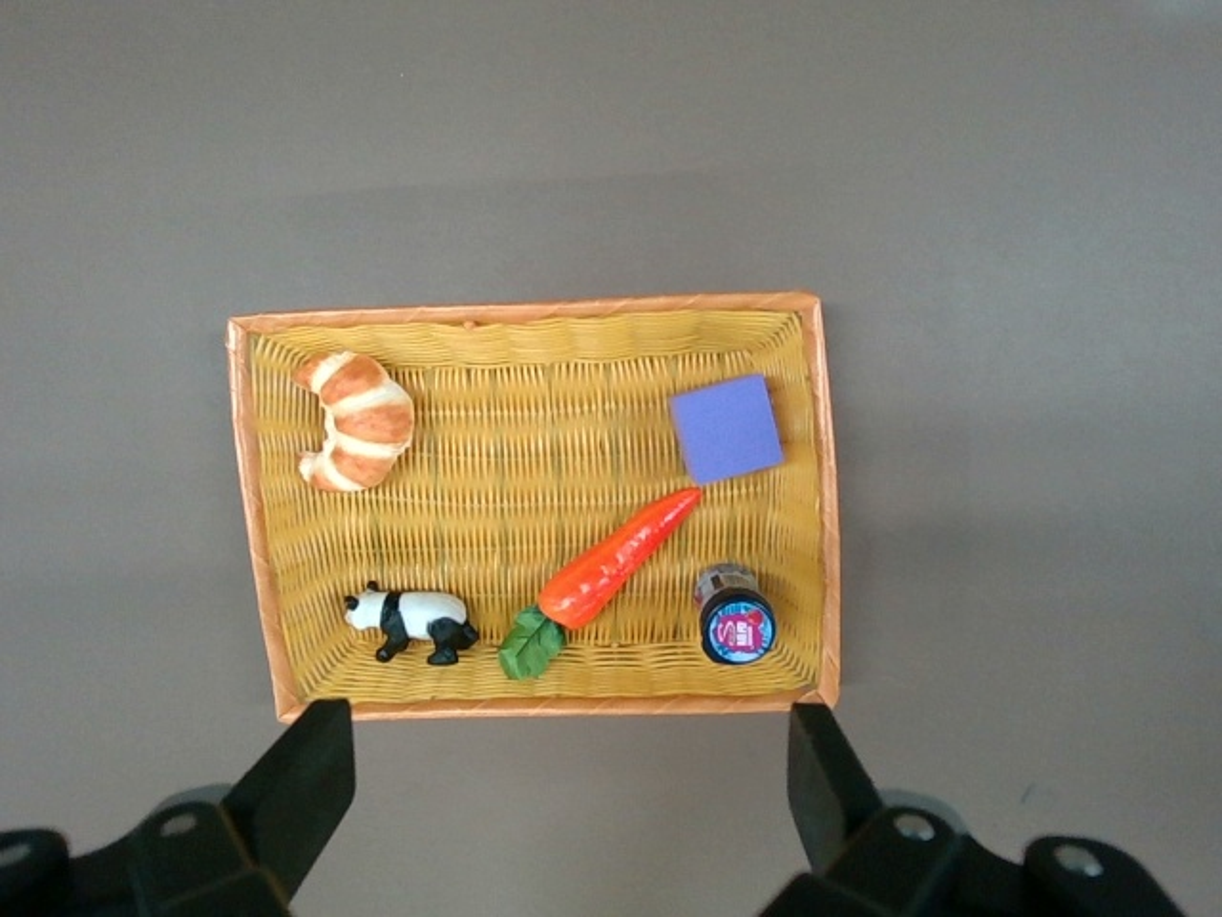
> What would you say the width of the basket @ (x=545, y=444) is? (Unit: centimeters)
27.9cm or so.
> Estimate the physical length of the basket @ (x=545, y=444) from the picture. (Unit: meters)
Roughly 0.397m.
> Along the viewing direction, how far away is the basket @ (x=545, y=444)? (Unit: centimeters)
It's about 55.3cm away.
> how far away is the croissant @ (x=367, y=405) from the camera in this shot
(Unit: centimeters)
Somewhere near 50.5cm.
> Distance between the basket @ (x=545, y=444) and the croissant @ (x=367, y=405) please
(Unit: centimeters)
About 12.9cm apart.
